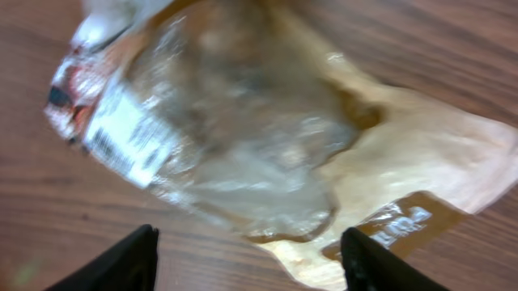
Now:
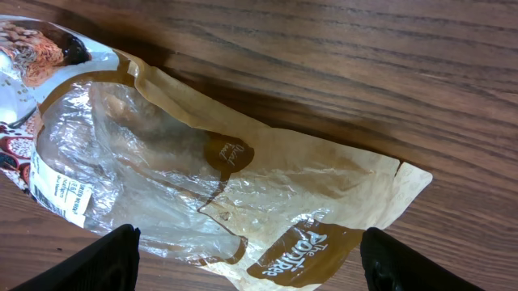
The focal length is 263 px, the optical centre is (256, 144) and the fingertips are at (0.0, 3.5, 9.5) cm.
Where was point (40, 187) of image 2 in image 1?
[107, 131]
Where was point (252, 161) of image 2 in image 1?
[387, 118]
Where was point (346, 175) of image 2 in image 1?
[477, 145]
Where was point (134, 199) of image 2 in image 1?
[230, 153]
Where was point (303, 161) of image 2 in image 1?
[437, 125]
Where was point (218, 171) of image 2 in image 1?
[353, 123]
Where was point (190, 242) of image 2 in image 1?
[263, 214]
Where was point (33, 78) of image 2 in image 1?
out of view
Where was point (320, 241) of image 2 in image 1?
[423, 219]
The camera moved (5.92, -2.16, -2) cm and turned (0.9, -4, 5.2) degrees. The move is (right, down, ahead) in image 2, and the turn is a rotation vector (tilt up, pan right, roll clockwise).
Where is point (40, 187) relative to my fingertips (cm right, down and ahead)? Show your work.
Match in image 1: (107, 131)
Lens distortion: small
Corrected for the turn = (107, 131) rotated by (-0.9, 4, -5.2) degrees = (130, 148)
Disparity in x = 130 − 40 = 90 px
Pixels from centre = 130 − 256 = -126 px
Depth = (focal length × move right − pixels from centre × move ahead) ÷ disparity = (263 × 5.92 − (-126) × (-2)) ÷ 90 = (1556.96 − 252) ÷ 90 = 1304.96 ÷ 90 = 14.5 cm
Right of the camera ≈ -12.1 cm
Down from the camera ≈ 2.4 cm
Offset = (right, down, depth) − fingertips = (-12.1, 2.4, 14.5) − (0.0, 3.5, 9.5) = (-12.1, -1.1, 5.0) cm
Between the fingers? no
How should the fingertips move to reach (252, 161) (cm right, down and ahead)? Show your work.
Match in image 1: (387, 118)
Lens distortion: small
Corrected for the turn = (387, 118) rotated by (-0.9, 4, -5.2) degrees = (408, 108)
Disparity in x = 408 − 252 = 156 px
Pixels from centre = 408 − 256 = 152 px
Depth = (focal length × move right − pixels from centre × move ahead) ÷ disparity = (263 × 5.92 − 152 × (-2)) ÷ 156 = (1556.96 − (-304)) ÷ 156 = 1860.96 ÷ 156 = 11.9 cm
Right of the camera = (x − centre x) × depth ÷ focal length = (252 − 256) × 11.9 ÷ 263 = -0.2 cm
Down from the camera = (y − centre y) × depth ÷ focal length = (161 − 144) × 11.9 ÷ 263 = 0.8 cm
Offset = (right, down, depth) − fingertips = (-0.2, 0.8, 11.9) − (0.0, 3.5, 9.5) = (-0.2, -2.7, 2.4) cm
Between the fingers? no
